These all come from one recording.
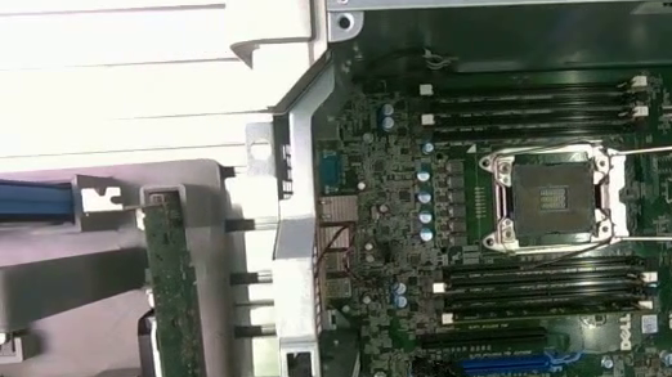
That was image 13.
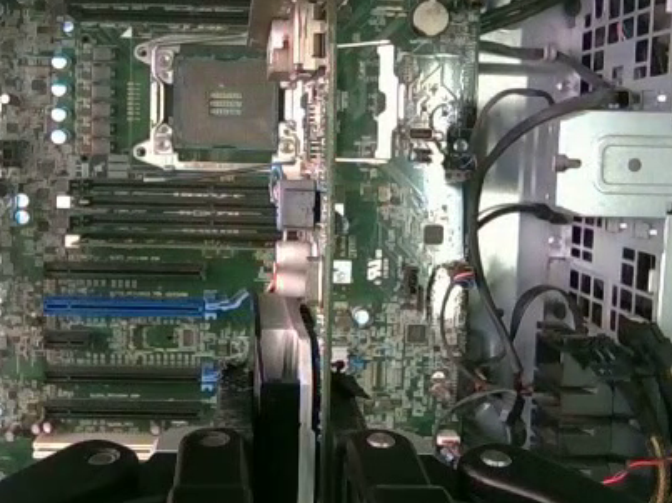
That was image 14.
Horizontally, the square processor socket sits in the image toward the left.
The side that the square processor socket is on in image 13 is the right.
